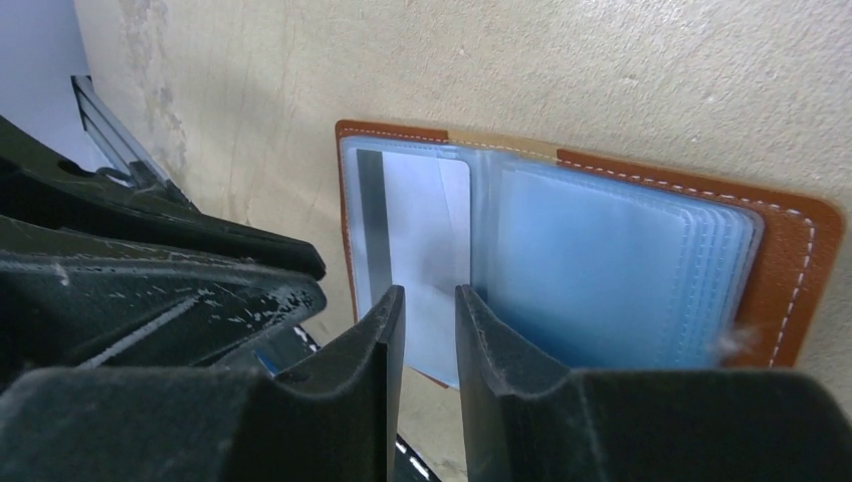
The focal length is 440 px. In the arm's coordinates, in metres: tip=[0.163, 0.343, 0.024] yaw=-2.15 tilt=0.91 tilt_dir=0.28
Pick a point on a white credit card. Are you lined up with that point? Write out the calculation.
White credit card: pixel (426, 215)
Where the gripper would land if it went straight down: (448, 284)
Error right in the picture ≈ -0.009 m
Error up in the picture ≈ 0.024 m
Picture right, in the arm's axes = (cos(yaw), sin(yaw)) = (cos(-2.15), sin(-2.15)) = (-0.547, -0.837)
Picture up, in the arm's axes = (-sin(yaw), cos(yaw)) = (0.837, -0.547)
Move = error right × picture right + error up × picture up = -0.009 × (-0.547, -0.837) + 0.024 × (0.837, -0.547) = (0.025, -0.006) m
New position = tip + move = (0.163, 0.343) + (0.025, -0.006) = (0.188, 0.337) m
Length of the move = √(0.025² + (-0.006)²) = 0.026 m
Lined up (within 0.02 m)? 0.026 ≥ 0.02, so no
